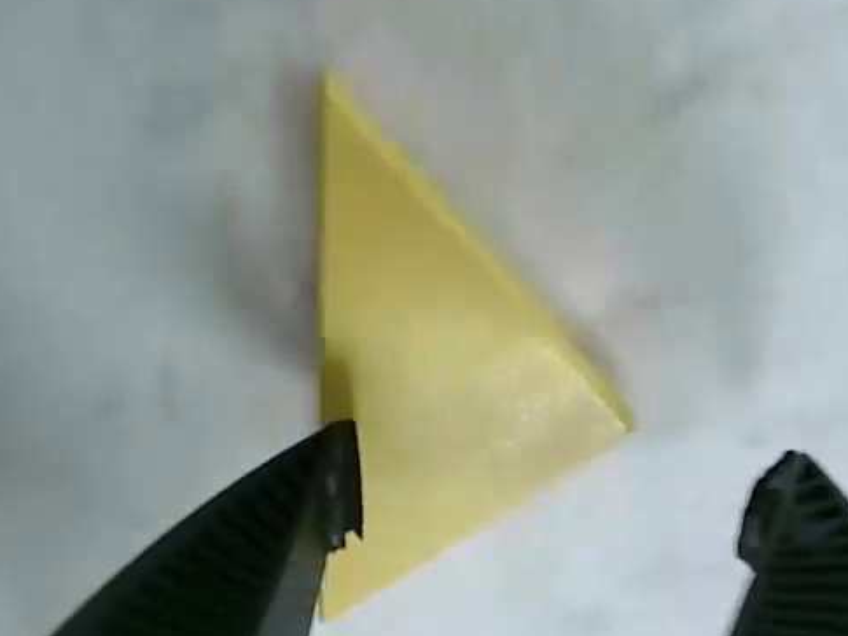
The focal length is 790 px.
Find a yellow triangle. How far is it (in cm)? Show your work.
Pixel: (518, 394)
Edge pixels: (324, 348), (574, 347)
Span in the image = √((574 − 324)² + (348 − 347)²) = 250 px
True span ≈ 3.9 cm
Distance from the camera = focal length × true span ÷ span in the image = 790 × 3.9 ÷ 250 = 12.3 cm
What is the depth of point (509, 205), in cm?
11.5
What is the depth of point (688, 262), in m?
0.12
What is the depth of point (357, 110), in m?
0.11
